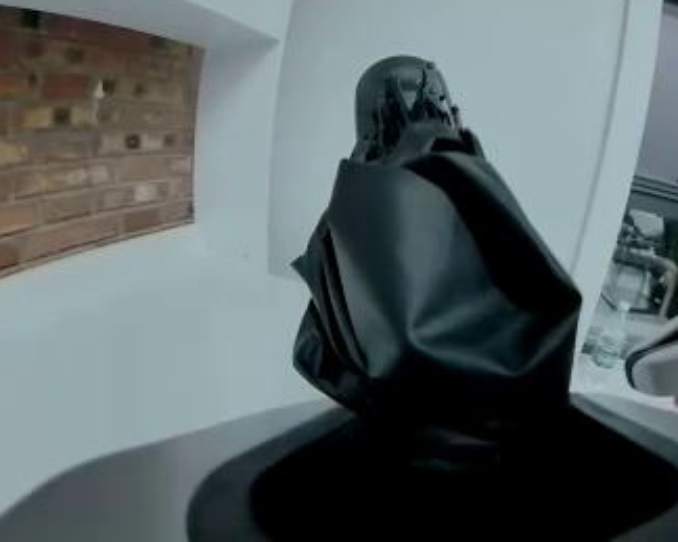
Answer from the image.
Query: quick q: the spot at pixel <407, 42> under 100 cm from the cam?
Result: Yep.
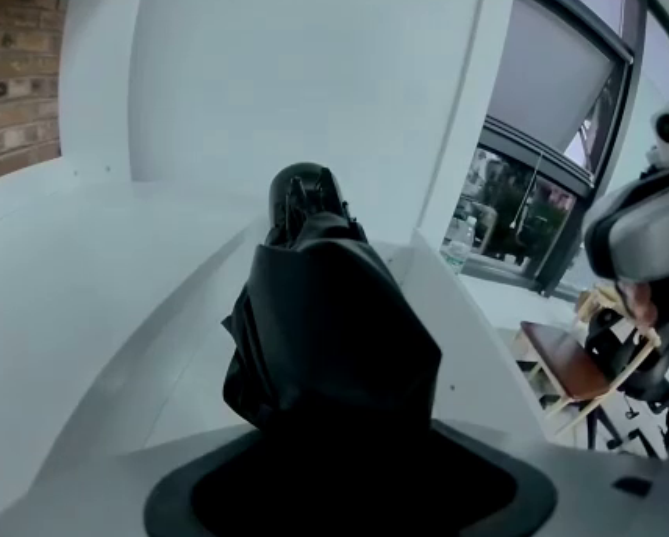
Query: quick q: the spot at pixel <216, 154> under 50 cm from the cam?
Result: Nope.
